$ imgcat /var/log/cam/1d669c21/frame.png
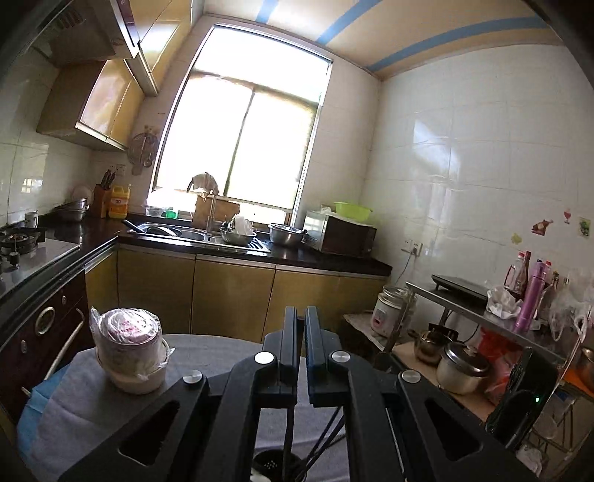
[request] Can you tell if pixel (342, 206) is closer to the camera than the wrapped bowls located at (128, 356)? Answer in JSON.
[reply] {"value": false}
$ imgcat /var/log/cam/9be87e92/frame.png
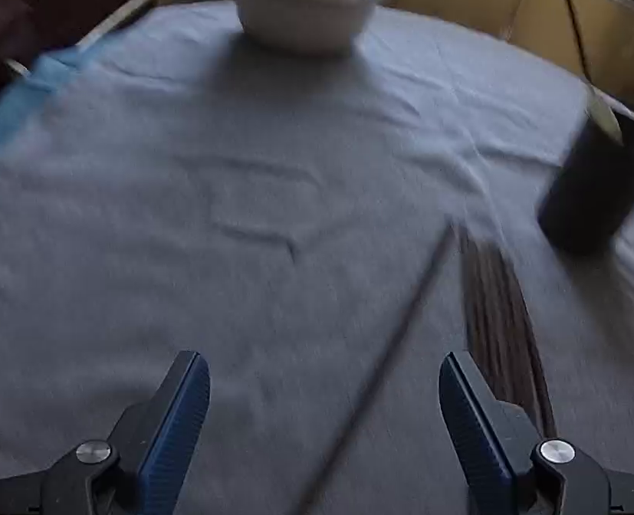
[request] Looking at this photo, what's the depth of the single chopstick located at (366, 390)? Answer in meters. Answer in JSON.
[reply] {"value_m": 0.23}
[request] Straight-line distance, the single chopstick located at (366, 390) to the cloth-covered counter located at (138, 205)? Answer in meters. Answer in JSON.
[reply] {"value_m": 0.18}
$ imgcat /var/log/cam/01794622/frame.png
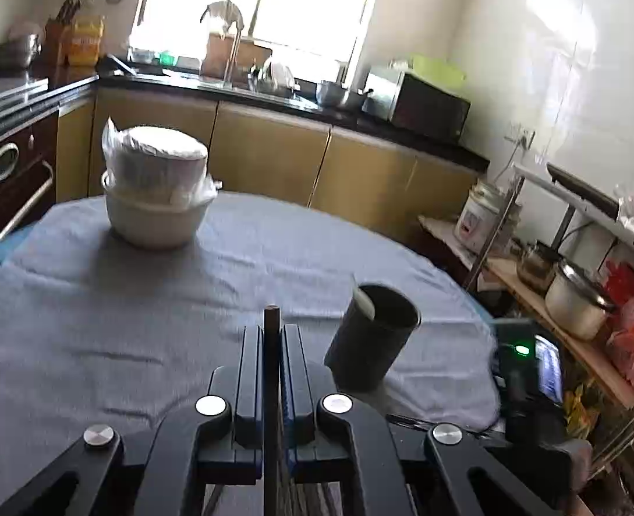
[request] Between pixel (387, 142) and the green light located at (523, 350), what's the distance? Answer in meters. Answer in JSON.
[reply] {"value_m": 1.29}
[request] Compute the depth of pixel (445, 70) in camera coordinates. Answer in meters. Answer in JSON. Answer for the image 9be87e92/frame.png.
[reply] {"value_m": 0.53}
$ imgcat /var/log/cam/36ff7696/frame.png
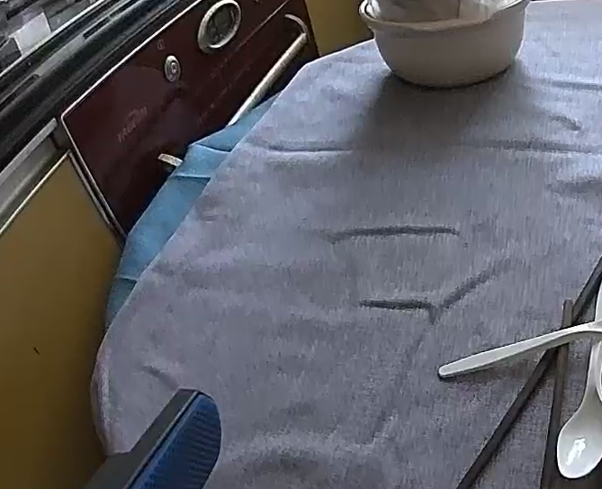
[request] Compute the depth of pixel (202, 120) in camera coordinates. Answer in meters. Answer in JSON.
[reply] {"value_m": 0.64}
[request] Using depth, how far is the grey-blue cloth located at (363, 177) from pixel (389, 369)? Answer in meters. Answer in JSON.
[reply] {"value_m": 0.19}
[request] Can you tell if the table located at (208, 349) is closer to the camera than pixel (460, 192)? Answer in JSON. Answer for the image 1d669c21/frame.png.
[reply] {"value": true}
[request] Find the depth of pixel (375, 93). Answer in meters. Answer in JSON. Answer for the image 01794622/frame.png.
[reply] {"value_m": 1.60}
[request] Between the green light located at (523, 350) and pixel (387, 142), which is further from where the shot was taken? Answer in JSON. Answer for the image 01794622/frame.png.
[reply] {"value": "pixel (387, 142)"}
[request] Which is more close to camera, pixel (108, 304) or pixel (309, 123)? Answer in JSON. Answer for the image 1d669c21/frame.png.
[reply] {"value": "pixel (108, 304)"}
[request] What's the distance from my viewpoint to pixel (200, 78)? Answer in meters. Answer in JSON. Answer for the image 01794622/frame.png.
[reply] {"value_m": 1.39}
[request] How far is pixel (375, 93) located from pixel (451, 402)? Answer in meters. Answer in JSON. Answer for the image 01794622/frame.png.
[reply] {"value_m": 1.55}
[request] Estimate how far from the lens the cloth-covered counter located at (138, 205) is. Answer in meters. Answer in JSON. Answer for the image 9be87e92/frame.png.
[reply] {"value_m": 0.29}
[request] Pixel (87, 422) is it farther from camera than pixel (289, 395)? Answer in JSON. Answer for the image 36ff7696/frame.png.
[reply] {"value": true}
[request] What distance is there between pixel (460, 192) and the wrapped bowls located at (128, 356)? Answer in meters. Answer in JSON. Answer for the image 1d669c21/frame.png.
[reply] {"value_m": 1.60}
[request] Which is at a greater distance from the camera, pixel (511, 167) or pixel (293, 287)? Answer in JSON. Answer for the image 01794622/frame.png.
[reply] {"value": "pixel (511, 167)"}
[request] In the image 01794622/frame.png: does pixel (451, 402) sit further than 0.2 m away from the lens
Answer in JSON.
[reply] {"value": true}
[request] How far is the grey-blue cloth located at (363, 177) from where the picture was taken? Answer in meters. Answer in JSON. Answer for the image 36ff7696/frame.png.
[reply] {"value_m": 0.46}
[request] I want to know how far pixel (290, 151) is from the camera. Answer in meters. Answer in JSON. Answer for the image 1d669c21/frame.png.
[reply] {"value_m": 1.71}
